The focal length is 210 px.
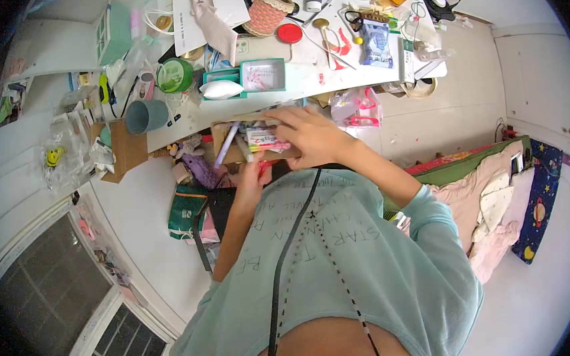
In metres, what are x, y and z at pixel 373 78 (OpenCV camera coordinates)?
(0.236, -0.266, 0.464)

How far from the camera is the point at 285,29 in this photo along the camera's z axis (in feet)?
1.396

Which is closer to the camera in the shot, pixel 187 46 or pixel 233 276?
pixel 233 276

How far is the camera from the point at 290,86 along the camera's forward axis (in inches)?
19.33

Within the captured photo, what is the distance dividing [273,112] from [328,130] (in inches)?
3.82

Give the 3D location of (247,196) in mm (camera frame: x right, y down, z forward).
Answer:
(-65, 32, 350)

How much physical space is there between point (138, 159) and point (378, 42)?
761mm

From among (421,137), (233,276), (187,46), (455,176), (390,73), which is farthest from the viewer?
(421,137)

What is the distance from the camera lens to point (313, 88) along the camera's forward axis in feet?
1.592

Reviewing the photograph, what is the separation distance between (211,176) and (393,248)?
1154 mm

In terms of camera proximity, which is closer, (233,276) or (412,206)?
(233,276)

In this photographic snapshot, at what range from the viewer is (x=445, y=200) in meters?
0.833

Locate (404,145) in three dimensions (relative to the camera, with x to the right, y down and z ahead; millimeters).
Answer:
(773, -213, 1152)

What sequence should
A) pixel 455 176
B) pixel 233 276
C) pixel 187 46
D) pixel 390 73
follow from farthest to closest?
pixel 455 176, pixel 390 73, pixel 187 46, pixel 233 276

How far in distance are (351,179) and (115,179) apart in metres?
0.618

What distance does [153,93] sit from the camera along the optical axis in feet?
1.600

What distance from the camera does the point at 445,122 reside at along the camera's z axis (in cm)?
106.1

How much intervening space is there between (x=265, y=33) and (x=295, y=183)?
14.23 inches

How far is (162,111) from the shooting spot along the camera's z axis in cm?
51.1

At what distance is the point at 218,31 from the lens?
349 mm

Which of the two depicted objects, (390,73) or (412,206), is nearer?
(412,206)

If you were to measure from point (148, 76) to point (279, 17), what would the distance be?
420 millimetres

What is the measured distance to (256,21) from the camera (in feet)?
1.180
